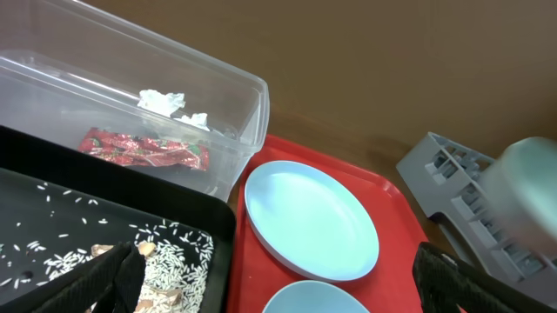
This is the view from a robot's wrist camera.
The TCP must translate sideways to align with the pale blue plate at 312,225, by 1.7 inches right.
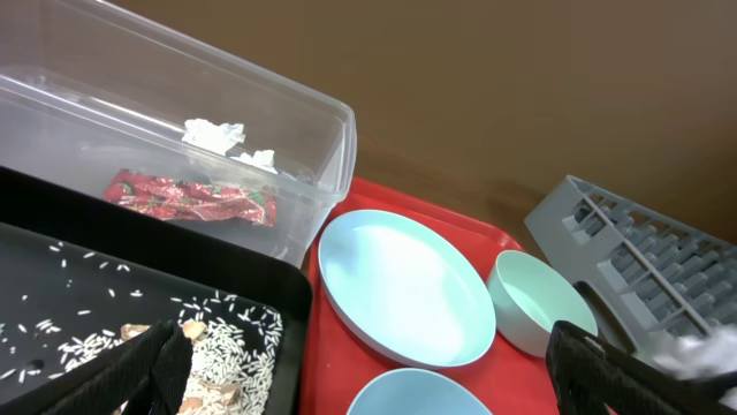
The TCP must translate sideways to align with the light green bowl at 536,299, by 7.7 inches right.
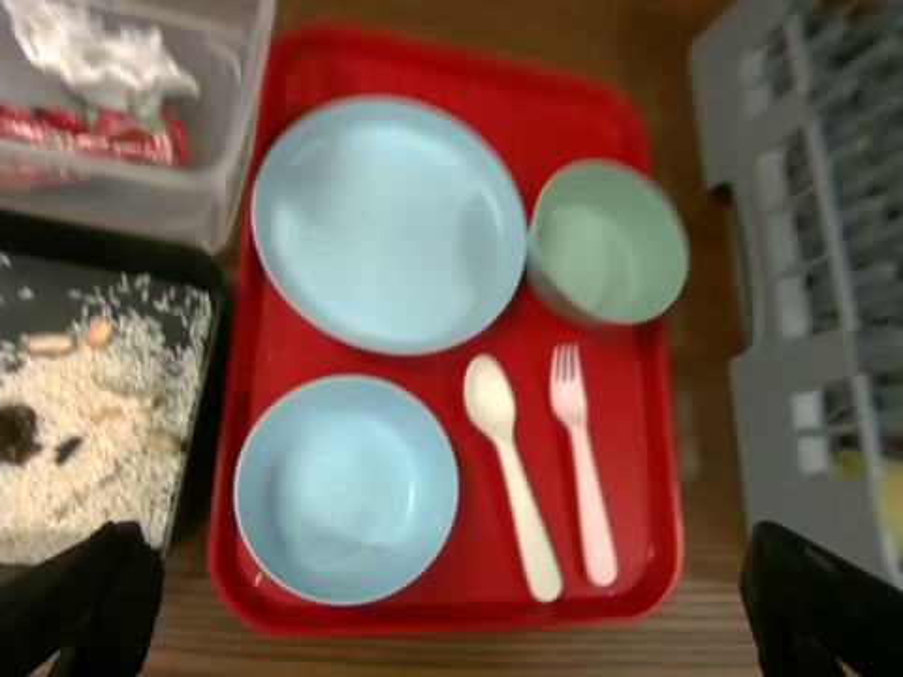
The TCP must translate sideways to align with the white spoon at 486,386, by 0.9 inches right.
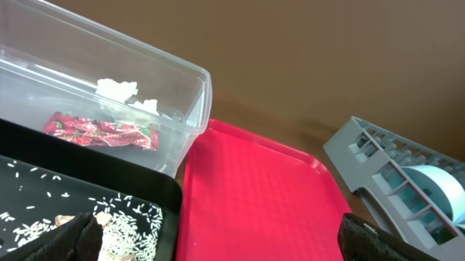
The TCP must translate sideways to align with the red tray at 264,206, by 2.6 inches right.
